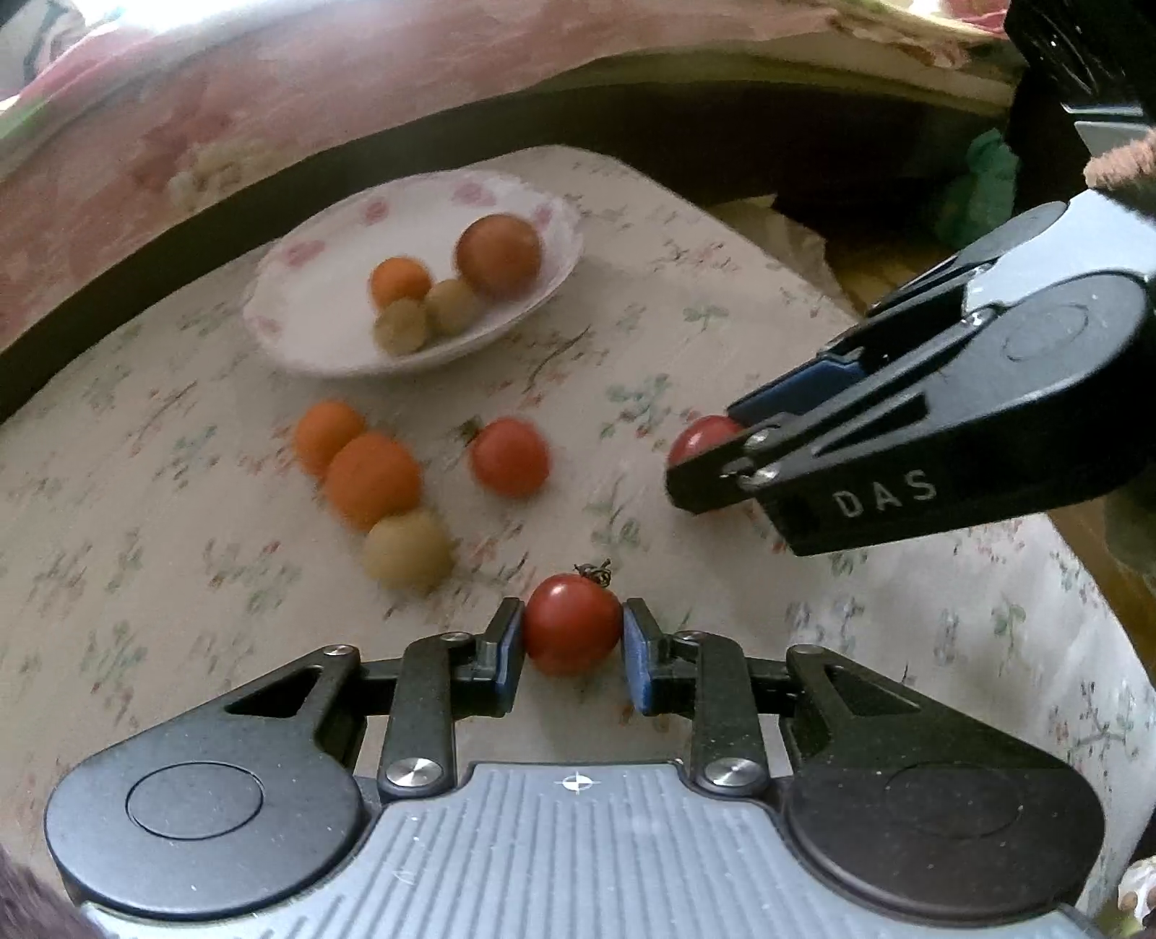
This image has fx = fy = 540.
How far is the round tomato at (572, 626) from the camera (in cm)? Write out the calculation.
True span ≈ 2.8 cm
Endpoints: (557, 574), (585, 671)
Span in the image = √((585 - 557)² + (671 - 574)²) = 101 px
Depth = focal length × true span / span in the image = 540 × 2.8 / 101 = 15.0 cm
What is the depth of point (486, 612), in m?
0.178
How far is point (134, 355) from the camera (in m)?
0.264
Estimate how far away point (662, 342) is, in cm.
24.7
